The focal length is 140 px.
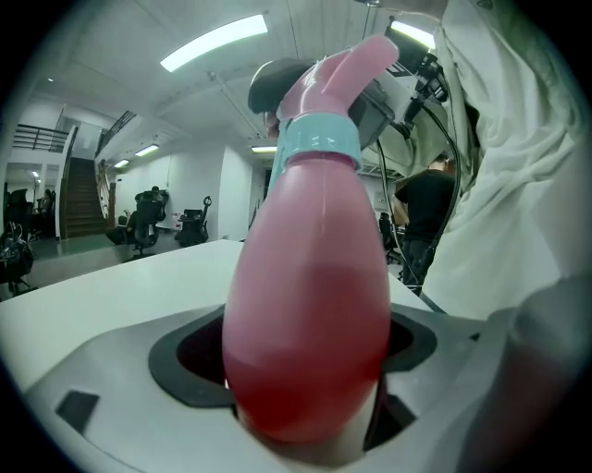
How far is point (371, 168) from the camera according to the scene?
377.4cm

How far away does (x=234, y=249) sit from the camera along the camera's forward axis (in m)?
0.66

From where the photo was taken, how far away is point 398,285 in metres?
0.39

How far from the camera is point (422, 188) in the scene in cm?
73.9

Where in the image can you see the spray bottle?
(310, 306)

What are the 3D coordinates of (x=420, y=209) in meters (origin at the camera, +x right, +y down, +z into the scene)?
(0.852, -0.193, 0.782)

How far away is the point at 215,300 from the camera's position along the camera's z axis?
25.1cm

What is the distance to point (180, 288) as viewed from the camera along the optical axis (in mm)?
257

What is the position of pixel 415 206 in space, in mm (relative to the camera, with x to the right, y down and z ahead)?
(841, -218, 815)

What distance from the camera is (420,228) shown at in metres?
0.80

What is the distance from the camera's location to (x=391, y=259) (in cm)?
293.2
